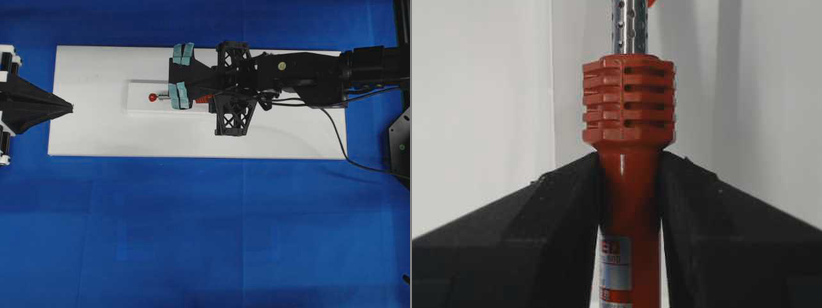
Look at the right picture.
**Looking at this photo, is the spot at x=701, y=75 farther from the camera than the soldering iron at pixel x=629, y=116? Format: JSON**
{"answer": true}

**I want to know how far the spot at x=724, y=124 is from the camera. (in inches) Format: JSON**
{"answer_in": 8.8}

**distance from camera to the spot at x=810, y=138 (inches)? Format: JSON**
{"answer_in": 9.0}

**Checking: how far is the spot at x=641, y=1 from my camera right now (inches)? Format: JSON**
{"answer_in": 6.1}

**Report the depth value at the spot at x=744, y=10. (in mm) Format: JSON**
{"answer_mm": 214}

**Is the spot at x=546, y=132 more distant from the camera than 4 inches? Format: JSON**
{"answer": true}

